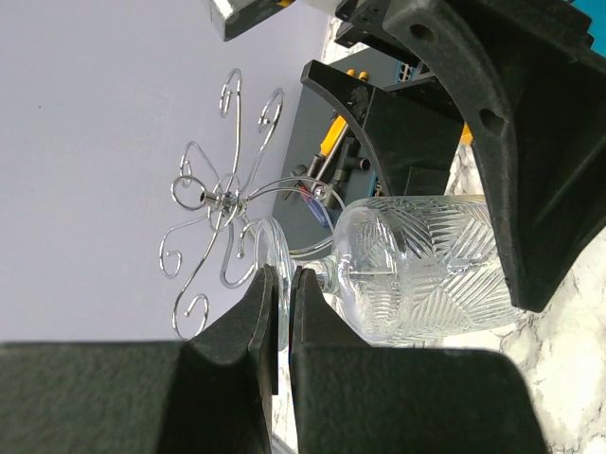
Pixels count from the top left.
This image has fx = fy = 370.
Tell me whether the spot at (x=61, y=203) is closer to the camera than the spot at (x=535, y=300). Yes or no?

No.

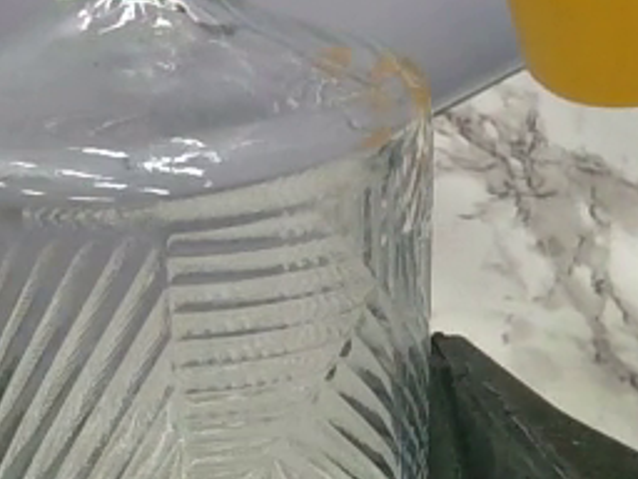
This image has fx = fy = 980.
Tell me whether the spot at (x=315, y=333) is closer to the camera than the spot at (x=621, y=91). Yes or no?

Yes.

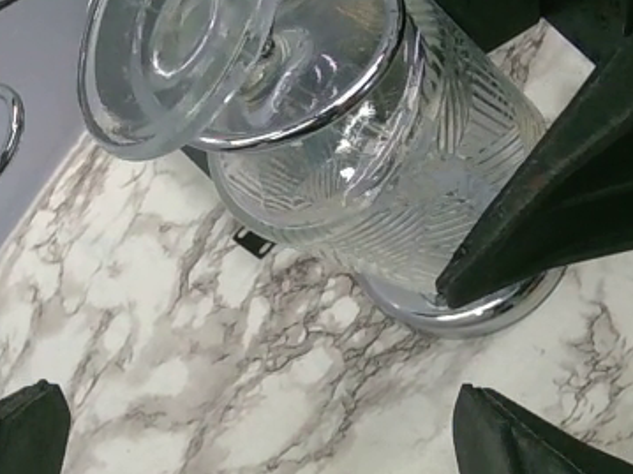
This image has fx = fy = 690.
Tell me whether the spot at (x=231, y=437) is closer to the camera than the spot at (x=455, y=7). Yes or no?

No.

